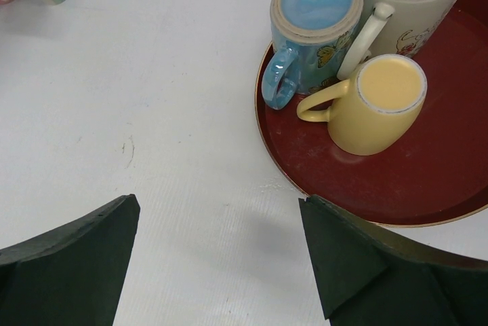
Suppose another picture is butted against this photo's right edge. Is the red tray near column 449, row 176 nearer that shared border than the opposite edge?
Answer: yes
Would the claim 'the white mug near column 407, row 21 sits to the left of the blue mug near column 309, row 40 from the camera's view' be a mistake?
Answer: yes
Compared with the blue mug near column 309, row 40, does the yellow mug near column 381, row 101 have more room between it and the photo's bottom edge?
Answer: no
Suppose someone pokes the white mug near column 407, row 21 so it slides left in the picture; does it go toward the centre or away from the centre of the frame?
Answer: toward the centre
